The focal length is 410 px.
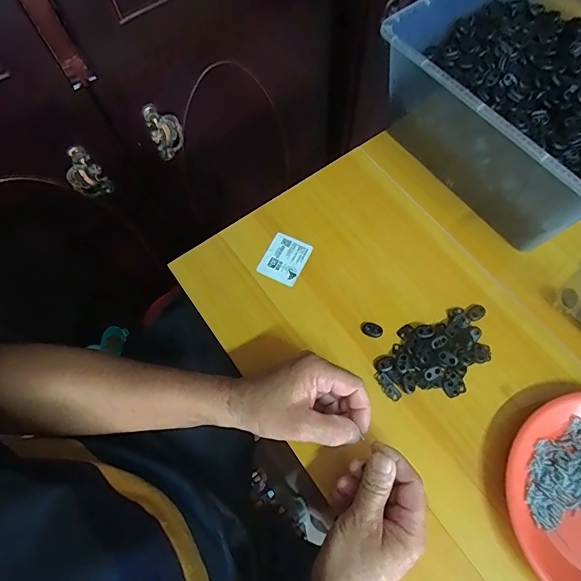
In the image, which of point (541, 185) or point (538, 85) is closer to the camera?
point (541, 185)

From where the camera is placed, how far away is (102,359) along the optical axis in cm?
36.9

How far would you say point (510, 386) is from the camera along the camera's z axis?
42.9cm

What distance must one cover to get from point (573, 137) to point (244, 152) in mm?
457

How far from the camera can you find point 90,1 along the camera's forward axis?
380 mm

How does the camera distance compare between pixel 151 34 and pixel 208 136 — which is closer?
pixel 151 34

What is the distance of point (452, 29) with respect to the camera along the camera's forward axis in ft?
1.66

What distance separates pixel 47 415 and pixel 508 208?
1.652 ft

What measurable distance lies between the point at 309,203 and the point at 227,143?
20.9 centimetres

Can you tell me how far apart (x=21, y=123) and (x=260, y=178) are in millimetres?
400

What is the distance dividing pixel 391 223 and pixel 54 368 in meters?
0.40

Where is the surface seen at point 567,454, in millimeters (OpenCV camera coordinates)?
(267, 159, 396)

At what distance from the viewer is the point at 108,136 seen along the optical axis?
19.67 inches

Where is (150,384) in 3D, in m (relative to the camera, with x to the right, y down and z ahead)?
(-0.123, 0.083, 0.361)

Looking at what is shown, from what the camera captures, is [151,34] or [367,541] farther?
[151,34]

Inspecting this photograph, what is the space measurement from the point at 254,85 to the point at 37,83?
0.29 meters

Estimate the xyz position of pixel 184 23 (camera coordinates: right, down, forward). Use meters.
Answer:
(-0.112, -0.283, 0.434)

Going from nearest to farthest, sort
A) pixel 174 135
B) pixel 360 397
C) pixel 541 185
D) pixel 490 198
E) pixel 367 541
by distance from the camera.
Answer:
pixel 367 541, pixel 360 397, pixel 541 185, pixel 490 198, pixel 174 135

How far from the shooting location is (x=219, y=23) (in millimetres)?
467

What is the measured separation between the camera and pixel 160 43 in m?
0.44

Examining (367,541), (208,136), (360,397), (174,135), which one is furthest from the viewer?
(208,136)

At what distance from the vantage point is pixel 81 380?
350 millimetres

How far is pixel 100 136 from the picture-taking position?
0.49 m
